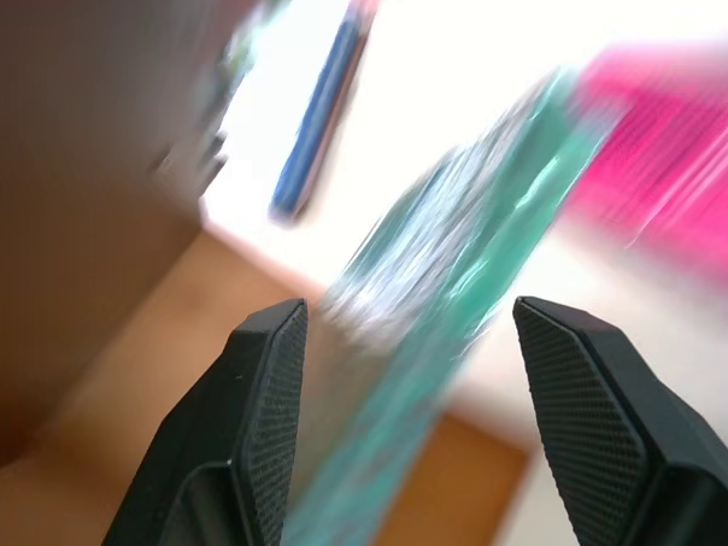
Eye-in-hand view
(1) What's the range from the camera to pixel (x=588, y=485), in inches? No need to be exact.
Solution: 3
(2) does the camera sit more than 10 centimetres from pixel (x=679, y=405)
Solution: No.
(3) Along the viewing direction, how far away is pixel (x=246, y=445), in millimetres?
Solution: 61
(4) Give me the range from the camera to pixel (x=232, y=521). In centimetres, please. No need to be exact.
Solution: 6
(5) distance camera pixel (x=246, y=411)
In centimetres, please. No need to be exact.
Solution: 6
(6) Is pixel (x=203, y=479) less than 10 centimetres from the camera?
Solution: Yes.
